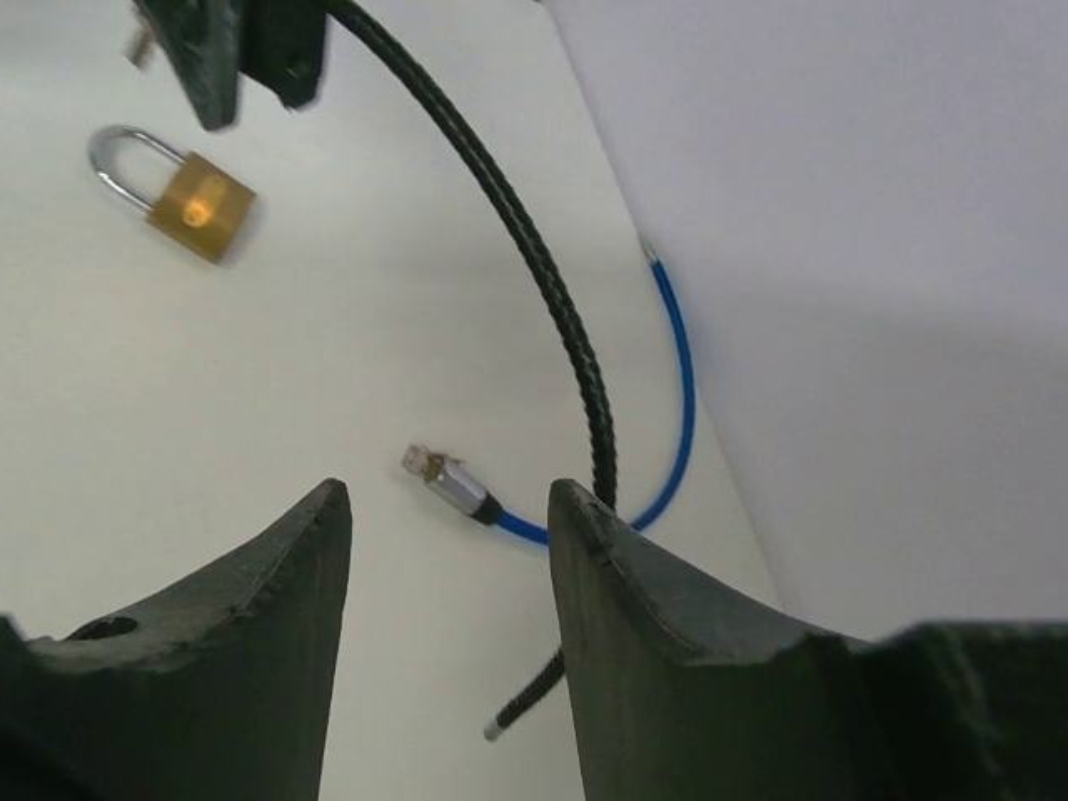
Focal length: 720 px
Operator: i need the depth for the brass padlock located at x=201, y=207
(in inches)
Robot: 18 inches.
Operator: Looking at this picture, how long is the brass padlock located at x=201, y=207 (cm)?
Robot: 10 centimetres.
